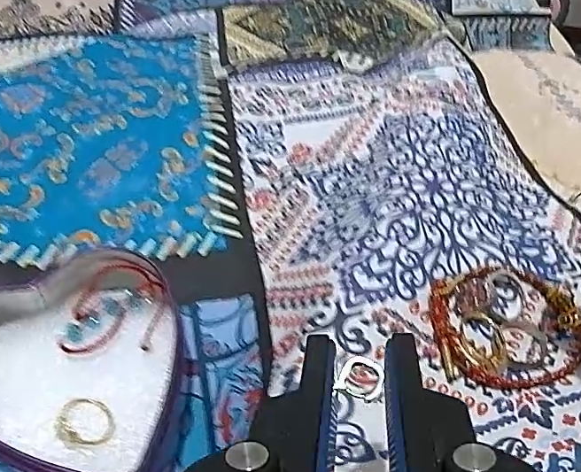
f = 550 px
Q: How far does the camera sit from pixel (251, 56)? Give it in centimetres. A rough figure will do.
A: Approximately 42cm.
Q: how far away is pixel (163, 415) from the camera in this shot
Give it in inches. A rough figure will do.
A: Looks like 7in.
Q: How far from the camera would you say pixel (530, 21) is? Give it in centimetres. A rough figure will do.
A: Close to 58cm.
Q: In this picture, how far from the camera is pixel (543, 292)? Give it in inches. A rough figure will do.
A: Roughly 8in.
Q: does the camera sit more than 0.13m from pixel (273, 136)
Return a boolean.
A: true
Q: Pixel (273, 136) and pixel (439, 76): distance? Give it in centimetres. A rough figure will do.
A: I'd say 11cm.
